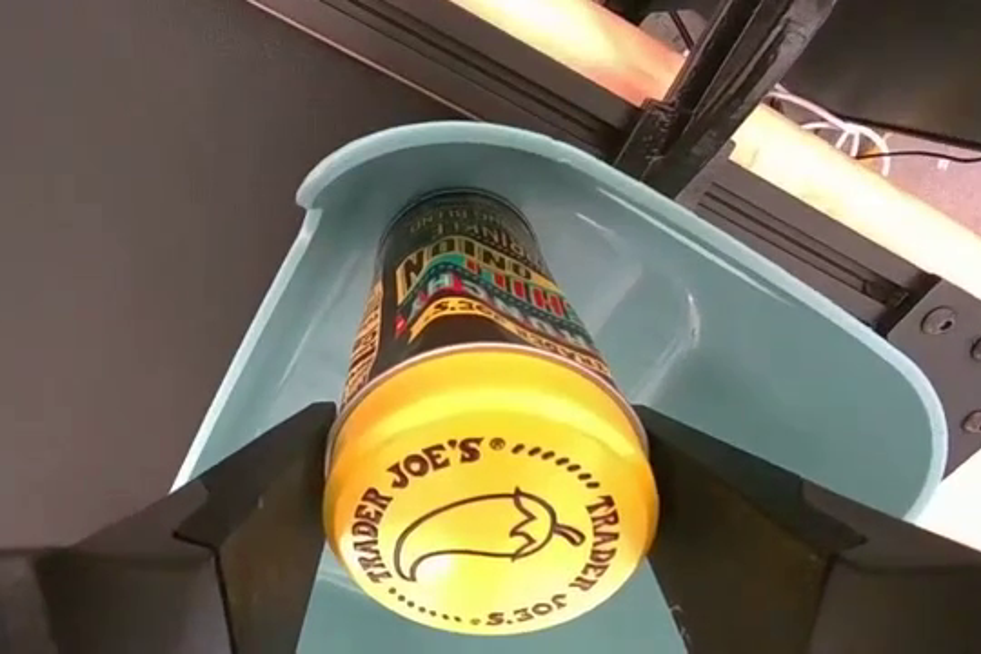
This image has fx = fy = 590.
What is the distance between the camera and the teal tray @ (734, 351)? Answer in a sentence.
The distance between the lens and the teal tray @ (734, 351) is 16.7 centimeters.
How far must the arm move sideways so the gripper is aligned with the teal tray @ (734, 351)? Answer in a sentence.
The arm's lateral step to align the jaws with the teal tray @ (734, 351) is 7.8 centimeters right.
